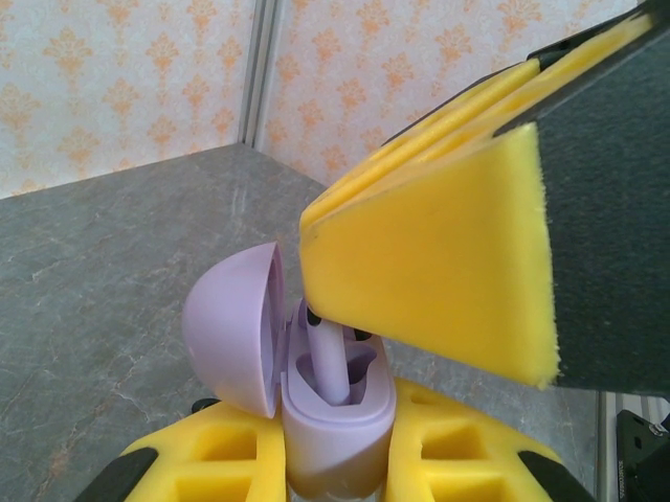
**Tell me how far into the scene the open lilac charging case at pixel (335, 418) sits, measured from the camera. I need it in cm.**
6.6 cm.

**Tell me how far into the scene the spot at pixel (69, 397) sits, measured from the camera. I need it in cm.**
32.3 cm.

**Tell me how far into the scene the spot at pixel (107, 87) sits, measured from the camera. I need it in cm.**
57.4 cm.

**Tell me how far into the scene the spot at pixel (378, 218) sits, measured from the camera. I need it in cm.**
6.1 cm.

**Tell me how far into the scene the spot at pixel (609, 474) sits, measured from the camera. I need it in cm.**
39.5 cm.

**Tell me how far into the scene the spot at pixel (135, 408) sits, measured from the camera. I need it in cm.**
33.0 cm.

